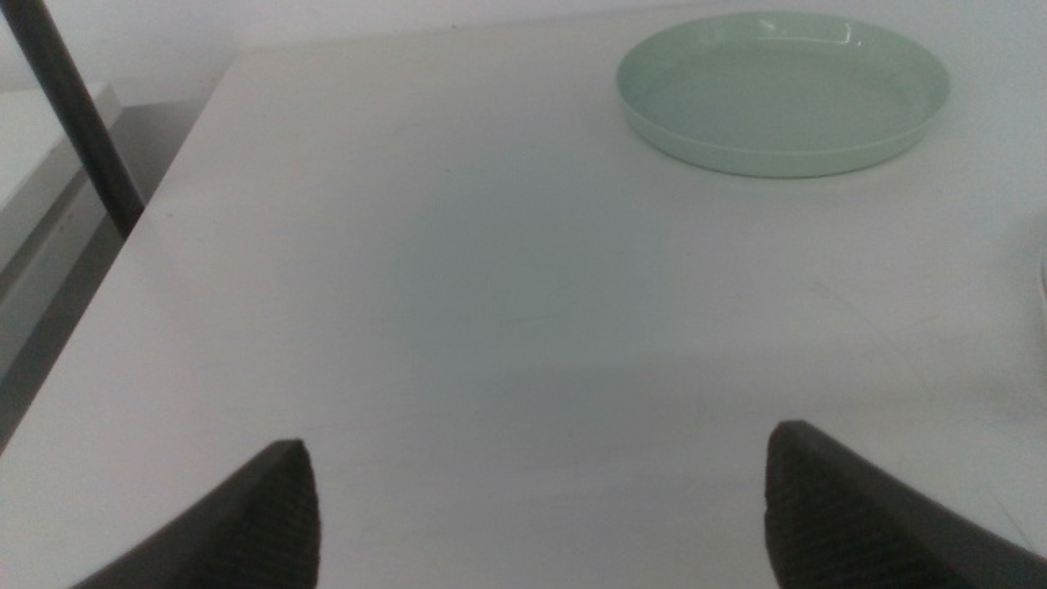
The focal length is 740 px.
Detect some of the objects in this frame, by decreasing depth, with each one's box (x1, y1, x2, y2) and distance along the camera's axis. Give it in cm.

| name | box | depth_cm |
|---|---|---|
| light green plate | [617, 13, 949, 177] | 45.6 |
| black metal pole | [0, 0, 144, 237] | 35.4 |

